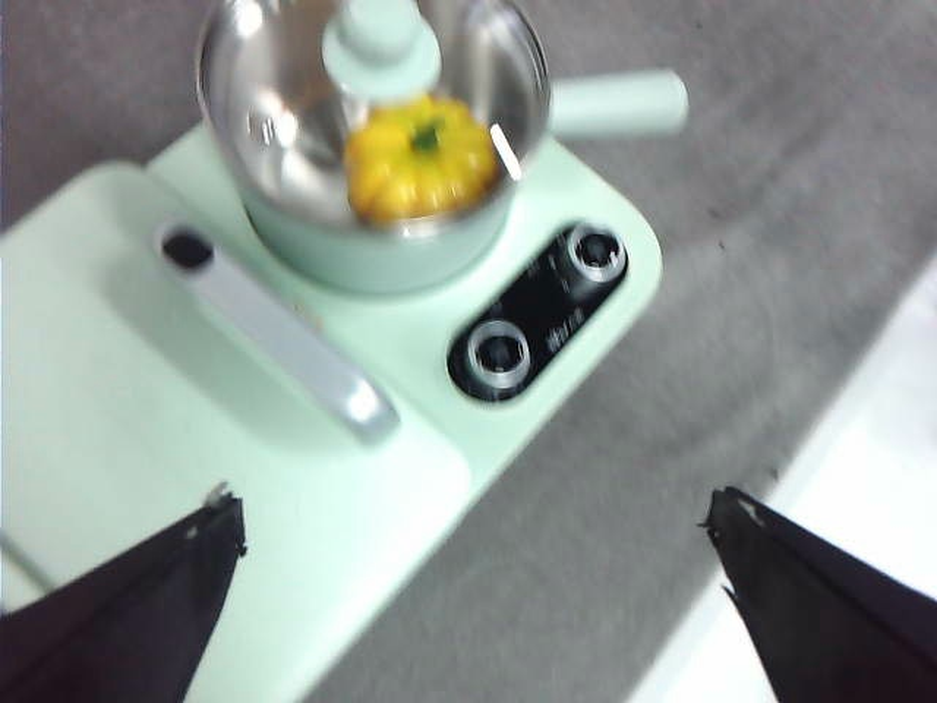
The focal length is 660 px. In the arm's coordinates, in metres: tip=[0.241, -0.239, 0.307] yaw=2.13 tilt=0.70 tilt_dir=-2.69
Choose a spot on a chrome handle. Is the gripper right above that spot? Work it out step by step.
Chrome handle: pixel (286, 344)
Where the gripper would land: (440, 563)
Offset right in the picture ≈ -0.072 m
Offset up in the picture ≈ 0.085 m
Picture right, in the arm's axes = (cos(yaw), sin(yaw)) = (cos(2.13), sin(2.13)) = (-0.531, 0.848)
Picture up, in the arm's axes = (-sin(yaw), cos(yaw)) = (-0.848, -0.531)
Move = offset right × picture right + offset up × picture up = -0.072 × (-0.531, 0.848) + 0.085 × (-0.848, -0.531) = (-0.034, -0.106) m
Goal = tip + move = (0.241, -0.239) + (-0.034, -0.106) = (0.207, -0.345) m
Distance to move = √((-0.034)² + (-0.106)²) = 0.111 m
Lined up (within 0.02 m)? 0.111 ≥ 0.02, so no
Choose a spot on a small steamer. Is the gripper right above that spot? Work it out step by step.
Small steamer: pixel (365, 240)
Where the gripper would land: (440, 563)
Offset right in the picture ≈ -0.039 m
Offset up in the picture ≈ 0.128 m
Picture right, in the arm's axes = (cos(yaw), sin(yaw)) = (cos(2.13), sin(2.13)) = (-0.531, 0.848)
Picture up, in the arm's axes = (-sin(yaw), cos(yaw)) = (-0.848, -0.531)
Move = offset right × picture right + offset up × picture up = -0.039 × (-0.531, 0.848) + 0.128 × (-0.848, -0.531) = (-0.088, -0.101) m
Goal = tip + move = (0.241, -0.239) + (-0.088, -0.101) = (0.153, -0.340) m
Distance to move = √((-0.088)² + (-0.101)²) = 0.134 m
Lined up (within 0.02 m)? 0.134 ≥ 0.02, so no
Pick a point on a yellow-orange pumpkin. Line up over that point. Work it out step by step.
Yellow-orange pumpkin: pixel (420, 154)
Where the gripper would land: (440, 563)
Offset right in the picture ≈ -0.016 m
Offset up in the picture ≈ 0.187 m
Picture right, in the arm's axes = (cos(yaw), sin(yaw)) = (cos(2.13), sin(2.13)) = (-0.531, 0.848)
Picture up, in the arm's axes = (-sin(yaw), cos(yaw)) = (-0.848, -0.531)
Move = offset right × picture right + offset up × picture up = -0.016 × (-0.531, 0.848) + 0.187 × (-0.848, -0.531) = (-0.150, -0.113) m
Goal = tip + move = (0.241, -0.239) + (-0.150, -0.113) = (0.091, -0.352) m
Distance to move = √((-0.150)² + (-0.113)²) = 0.188 m
Lined up already (within 0.02 m)? 0.188 ≥ 0.02, so no
